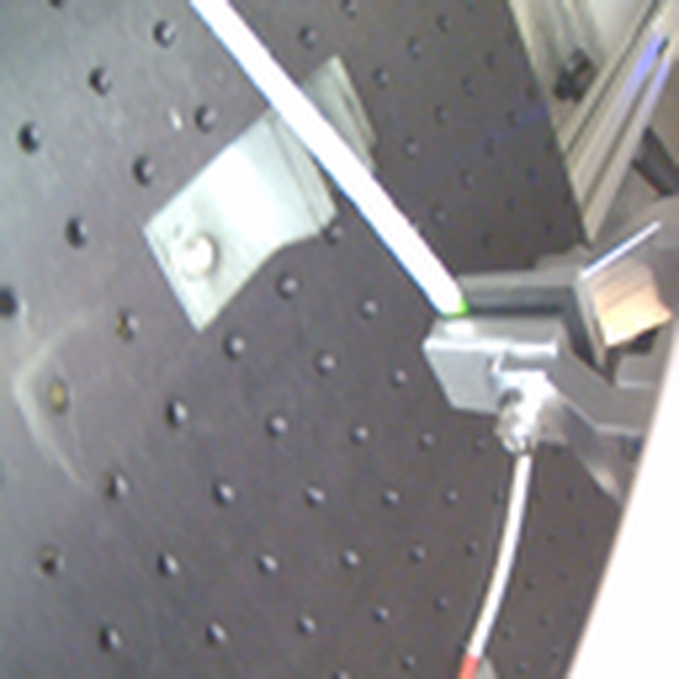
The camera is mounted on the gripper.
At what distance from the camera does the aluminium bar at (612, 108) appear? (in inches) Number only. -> 14.7
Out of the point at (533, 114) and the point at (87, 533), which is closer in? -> point at (87, 533)
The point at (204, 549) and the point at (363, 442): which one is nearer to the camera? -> point at (204, 549)
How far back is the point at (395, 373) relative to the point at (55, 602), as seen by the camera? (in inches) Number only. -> 3.1
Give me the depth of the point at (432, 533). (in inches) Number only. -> 9.0
